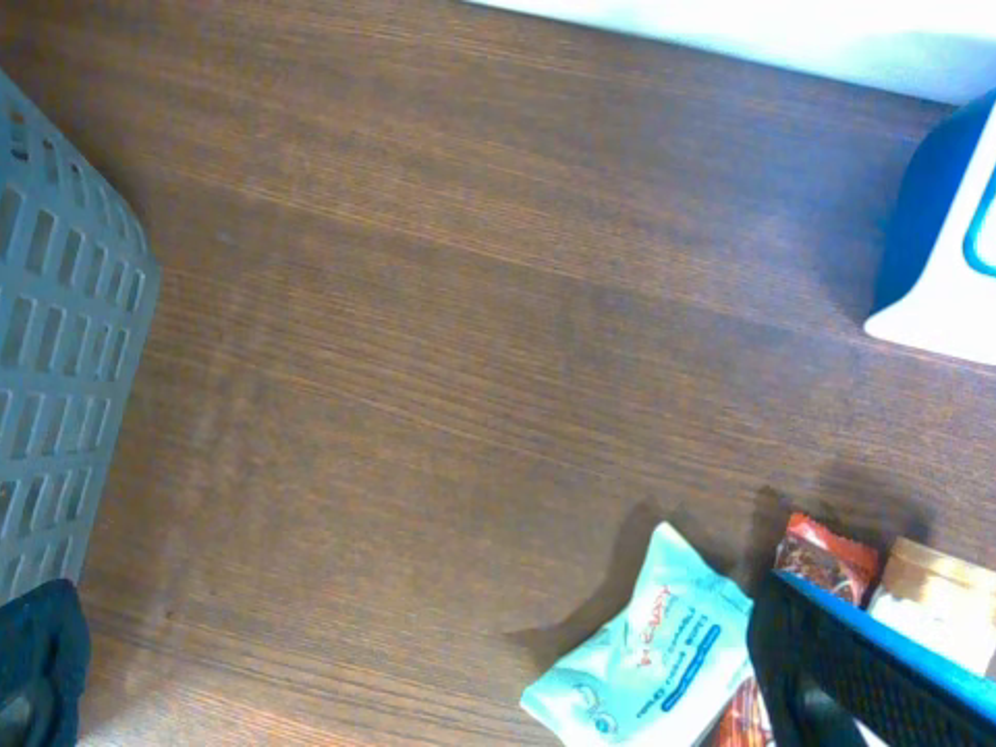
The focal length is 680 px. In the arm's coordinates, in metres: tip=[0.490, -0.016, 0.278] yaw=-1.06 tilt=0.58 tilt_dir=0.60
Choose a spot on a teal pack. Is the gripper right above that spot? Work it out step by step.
Teal pack: pixel (640, 685)
Spot straight below the gripper: (449, 497)
Offset right in the picture ≈ 0.098 m
Offset up in the picture ≈ -0.091 m
Picture right, in the arm's axes = (cos(yaw), sin(yaw)) = (cos(-1.06), sin(-1.06)) = (0.489, -0.872)
Picture up, in the arm's axes = (-sin(yaw), cos(yaw)) = (0.872, 0.489)
Move = offset right · picture right + offset up · picture up = 0.098 · (0.489, -0.872) + (-0.091) · (0.872, 0.489) = (-0.031, -0.130) m
Target = tip + move = (0.490, -0.016) + (-0.031, -0.130) = (0.459, -0.146) m
Length of the move = √((-0.031)² + (-0.130)²) = 0.134 m
Lined up (within 0.02 m)? 0.134 ≥ 0.02, so no
